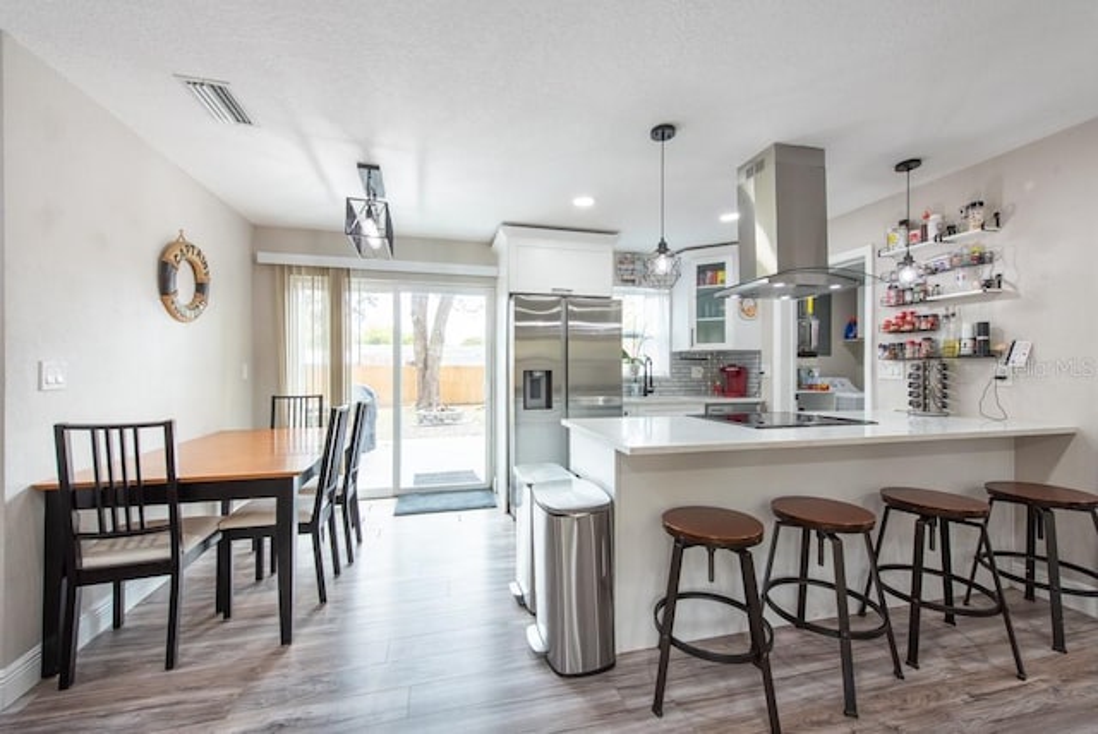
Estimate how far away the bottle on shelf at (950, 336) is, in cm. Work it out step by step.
Edge pixels: (950, 308), (950, 358)
True span ~ 31.4 cm
Apparent span = 358 - 308 = 50 px
Focal length ~ 470 px
Depth = focal length * true span / apparent span = 470 * 31.4 / 50 = 295.2 cm
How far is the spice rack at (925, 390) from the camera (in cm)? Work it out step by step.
Edge pixels: (927, 358), (928, 415)
True span ~ 36.8 cm
Apparent span = sqrt((928 - 927)**2 + (415 - 358)**2) = 57 px
Depth = focal length * true span / apparent span = 470 * 36.8 / 57 = 303.4 cm
